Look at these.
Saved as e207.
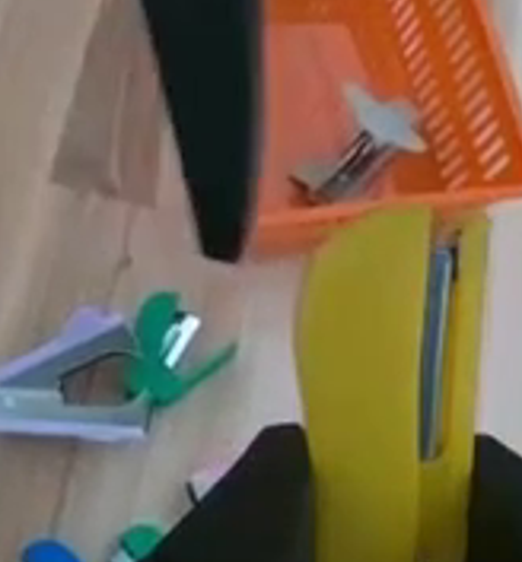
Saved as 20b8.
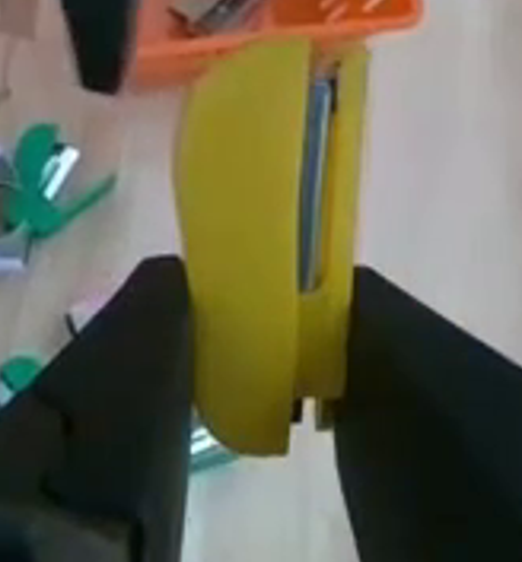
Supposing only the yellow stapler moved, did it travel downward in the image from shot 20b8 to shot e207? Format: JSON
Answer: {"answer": "yes"}
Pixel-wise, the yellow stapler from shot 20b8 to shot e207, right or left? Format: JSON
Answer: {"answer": "right"}
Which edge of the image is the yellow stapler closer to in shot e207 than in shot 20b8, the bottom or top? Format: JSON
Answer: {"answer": "bottom"}
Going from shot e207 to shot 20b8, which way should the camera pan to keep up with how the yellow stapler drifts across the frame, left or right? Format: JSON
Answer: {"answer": "left"}
